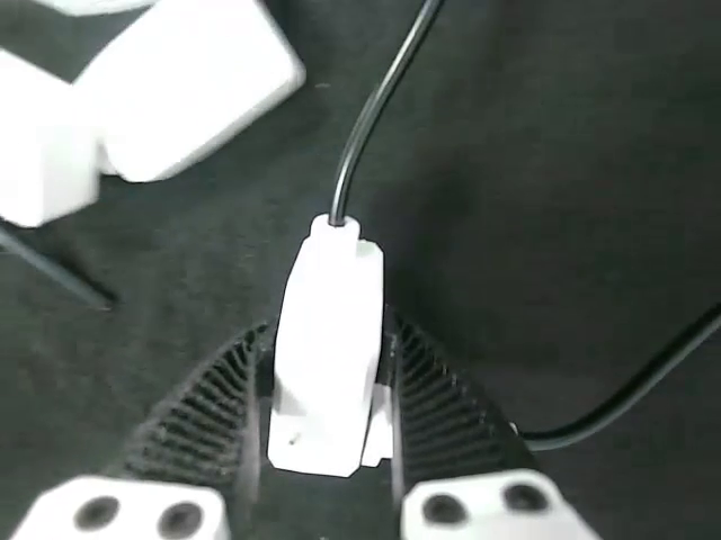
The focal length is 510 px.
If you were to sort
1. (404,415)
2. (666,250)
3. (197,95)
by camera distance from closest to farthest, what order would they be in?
(404,415)
(197,95)
(666,250)

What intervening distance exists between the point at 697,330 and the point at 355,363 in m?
0.110

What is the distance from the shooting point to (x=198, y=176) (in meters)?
0.147

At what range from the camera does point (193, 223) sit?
0.150 metres

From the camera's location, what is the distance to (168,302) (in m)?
0.155

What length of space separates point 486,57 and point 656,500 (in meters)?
0.149

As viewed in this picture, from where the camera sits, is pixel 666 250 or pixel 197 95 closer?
pixel 197 95

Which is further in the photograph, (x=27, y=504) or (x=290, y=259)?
(x=27, y=504)

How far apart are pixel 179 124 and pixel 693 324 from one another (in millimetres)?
154

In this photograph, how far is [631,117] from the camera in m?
0.139

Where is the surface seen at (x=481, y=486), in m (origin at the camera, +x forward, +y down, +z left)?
(0.078, 0.034, -0.019)

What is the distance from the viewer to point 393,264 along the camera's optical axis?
15.0cm

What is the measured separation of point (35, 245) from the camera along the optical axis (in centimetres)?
15.3

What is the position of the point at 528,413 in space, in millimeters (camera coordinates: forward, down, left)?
(160, 47, -54)

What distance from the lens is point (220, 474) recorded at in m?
0.083

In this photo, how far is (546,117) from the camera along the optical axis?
0.140m

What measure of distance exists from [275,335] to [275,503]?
0.080 metres

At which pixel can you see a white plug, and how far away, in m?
(328, 372), 0.111 m
